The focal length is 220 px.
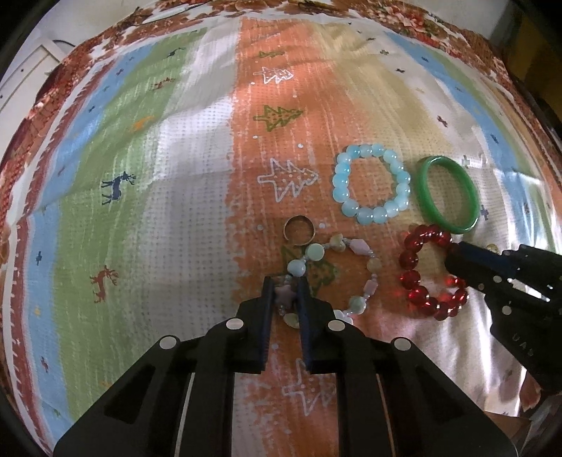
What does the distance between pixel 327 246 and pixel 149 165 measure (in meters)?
0.151

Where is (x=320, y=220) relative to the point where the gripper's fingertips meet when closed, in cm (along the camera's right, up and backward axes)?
(2.3, 4.2, -0.5)

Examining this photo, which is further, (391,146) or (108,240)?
(391,146)

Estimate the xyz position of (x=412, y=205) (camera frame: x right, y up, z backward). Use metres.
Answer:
(0.096, 0.020, -0.142)

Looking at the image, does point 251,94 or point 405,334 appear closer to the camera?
point 405,334

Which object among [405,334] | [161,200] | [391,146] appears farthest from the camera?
[391,146]

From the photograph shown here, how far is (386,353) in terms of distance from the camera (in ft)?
0.205

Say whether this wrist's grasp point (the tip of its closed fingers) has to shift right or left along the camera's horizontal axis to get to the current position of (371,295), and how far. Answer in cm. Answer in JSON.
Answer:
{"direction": "right", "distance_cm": 5.3}

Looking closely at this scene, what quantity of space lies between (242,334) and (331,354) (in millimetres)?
34

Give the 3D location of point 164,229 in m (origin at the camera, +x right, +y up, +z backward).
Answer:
(-0.079, 0.002, -0.127)

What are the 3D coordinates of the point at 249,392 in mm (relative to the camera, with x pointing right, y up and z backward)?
(-20, -89, -95)

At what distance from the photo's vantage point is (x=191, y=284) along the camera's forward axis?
0.116 m

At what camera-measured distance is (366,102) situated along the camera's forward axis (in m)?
0.178

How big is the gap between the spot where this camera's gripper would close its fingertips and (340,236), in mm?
47

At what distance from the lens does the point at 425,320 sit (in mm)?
114

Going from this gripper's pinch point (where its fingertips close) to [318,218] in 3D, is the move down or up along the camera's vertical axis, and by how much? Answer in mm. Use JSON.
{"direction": "up", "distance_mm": 43}

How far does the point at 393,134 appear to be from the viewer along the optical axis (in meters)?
0.163

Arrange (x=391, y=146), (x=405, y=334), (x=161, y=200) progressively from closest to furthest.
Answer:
(x=405, y=334) → (x=161, y=200) → (x=391, y=146)

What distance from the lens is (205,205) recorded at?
13.5 centimetres

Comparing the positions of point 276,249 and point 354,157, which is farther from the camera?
point 354,157

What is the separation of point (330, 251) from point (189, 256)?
87 millimetres

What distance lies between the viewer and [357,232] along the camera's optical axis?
0.134 m

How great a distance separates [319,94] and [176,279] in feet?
0.658

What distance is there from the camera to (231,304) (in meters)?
0.114

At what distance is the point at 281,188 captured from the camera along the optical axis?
0.467 feet

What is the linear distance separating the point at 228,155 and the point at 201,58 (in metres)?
0.200

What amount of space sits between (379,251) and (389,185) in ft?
0.172
